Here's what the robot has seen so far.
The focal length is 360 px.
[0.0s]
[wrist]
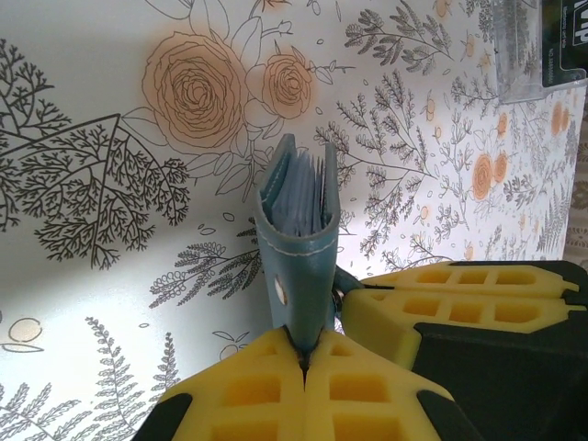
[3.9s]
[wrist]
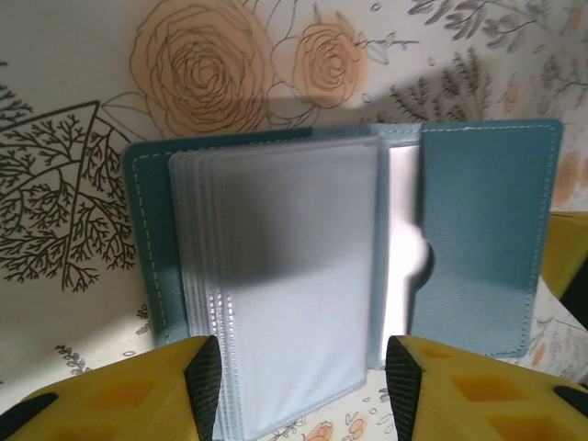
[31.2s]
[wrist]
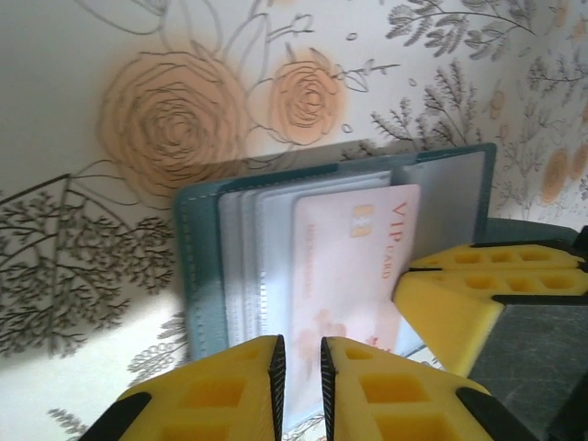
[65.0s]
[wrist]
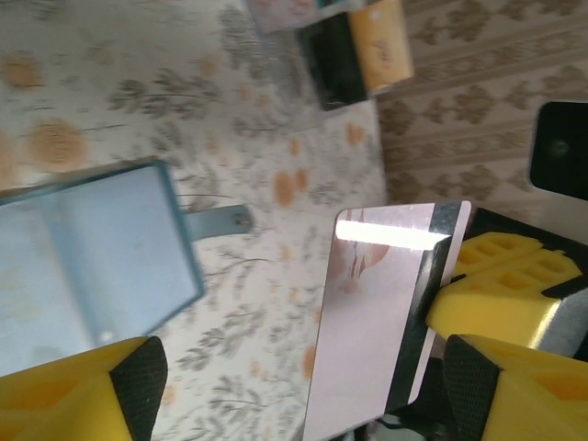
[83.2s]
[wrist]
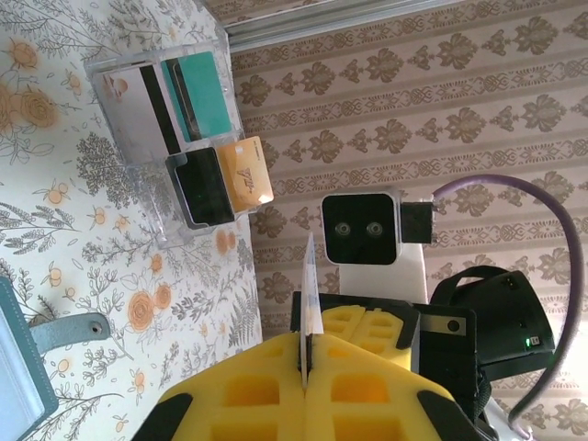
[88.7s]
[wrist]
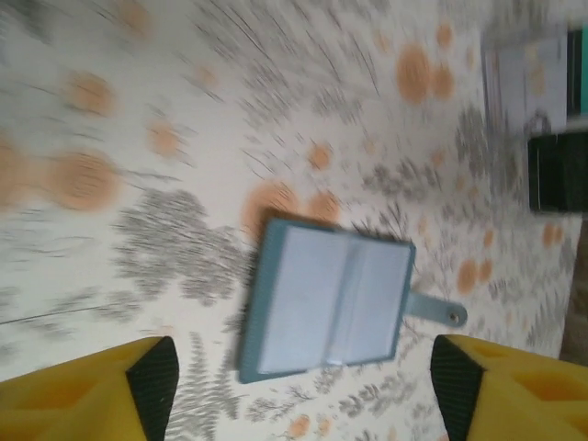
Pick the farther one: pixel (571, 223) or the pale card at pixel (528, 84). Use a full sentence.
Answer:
Of pixel (571, 223) and the pale card at pixel (528, 84), the one sitting further away is pixel (571, 223).
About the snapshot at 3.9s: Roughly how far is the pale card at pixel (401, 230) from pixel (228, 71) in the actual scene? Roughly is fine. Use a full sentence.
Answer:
Taking depth into account, the pale card at pixel (401, 230) and pixel (228, 71) are 8 cm apart.
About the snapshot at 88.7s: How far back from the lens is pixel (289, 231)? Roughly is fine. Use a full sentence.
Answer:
Pixel (289, 231) appears at a camera distance of 23 cm.
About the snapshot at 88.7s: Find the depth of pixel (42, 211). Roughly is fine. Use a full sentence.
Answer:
The z-distance from the camera to pixel (42, 211) is 16 cm.
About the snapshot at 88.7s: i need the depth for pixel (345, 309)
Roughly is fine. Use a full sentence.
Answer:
The depth at pixel (345, 309) is 27 cm.
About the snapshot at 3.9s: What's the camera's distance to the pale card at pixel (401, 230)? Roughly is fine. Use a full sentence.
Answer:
The camera's distance to the pale card at pixel (401, 230) comes out to 13 cm.
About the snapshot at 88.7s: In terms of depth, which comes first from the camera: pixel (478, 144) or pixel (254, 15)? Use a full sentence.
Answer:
Of pixel (254, 15) and pixel (478, 144), the one nearer the lens is pixel (254, 15).
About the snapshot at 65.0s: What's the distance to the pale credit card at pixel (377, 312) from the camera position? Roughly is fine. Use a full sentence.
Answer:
The distance from the camera to the pale credit card at pixel (377, 312) is 11 cm.
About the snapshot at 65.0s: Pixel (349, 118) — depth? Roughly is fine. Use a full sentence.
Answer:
The distance between the lens and pixel (349, 118) is 54 cm.
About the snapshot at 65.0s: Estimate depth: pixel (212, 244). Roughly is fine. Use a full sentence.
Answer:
Seen from the camera, pixel (212, 244) lies at a depth of 29 cm.
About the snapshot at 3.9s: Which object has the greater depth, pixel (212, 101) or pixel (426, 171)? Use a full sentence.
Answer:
When pixel (212, 101) and pixel (426, 171) are compared by camera distance, the farther is pixel (426, 171).
